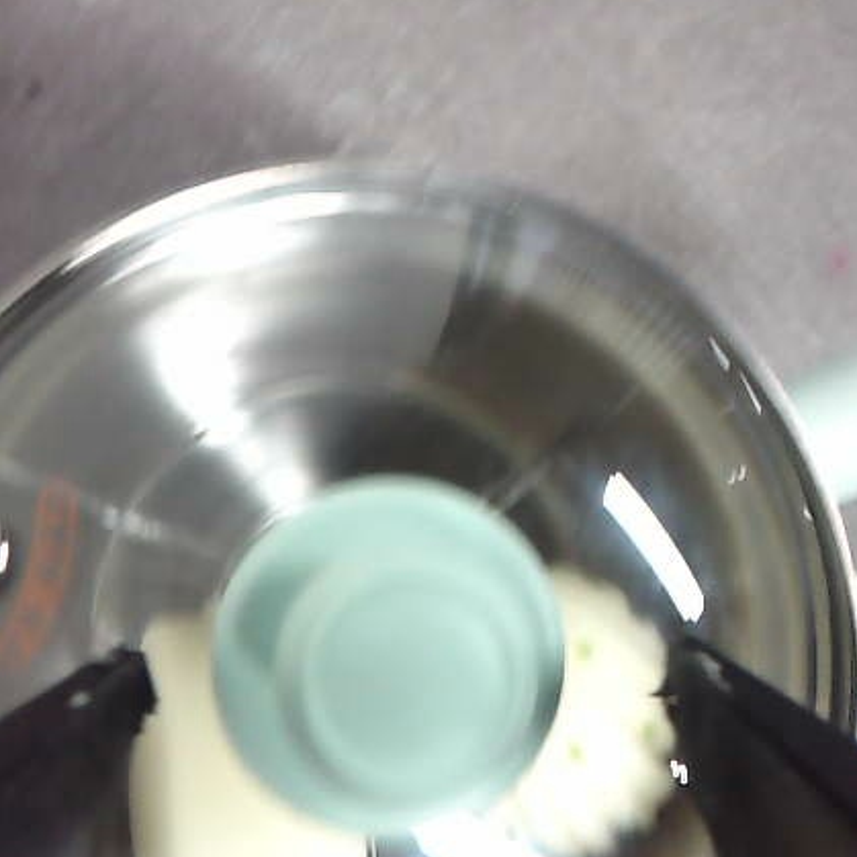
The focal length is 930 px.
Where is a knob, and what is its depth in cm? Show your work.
Pixel: (391, 655)
Edges: (332, 488), (442, 818)
Size in pixels = sqrt((442 - 332)**2 + (818 - 488)**2) = 348 px
Real size ~ 4.2 cm
Depth = focal length * real size / size in pixels = 930 * 4.2 / 348 = 11.2 cm
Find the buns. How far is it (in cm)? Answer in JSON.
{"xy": [606, 716], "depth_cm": 17.3}
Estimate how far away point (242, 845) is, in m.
0.152
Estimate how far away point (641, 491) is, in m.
0.169
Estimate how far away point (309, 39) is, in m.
0.308
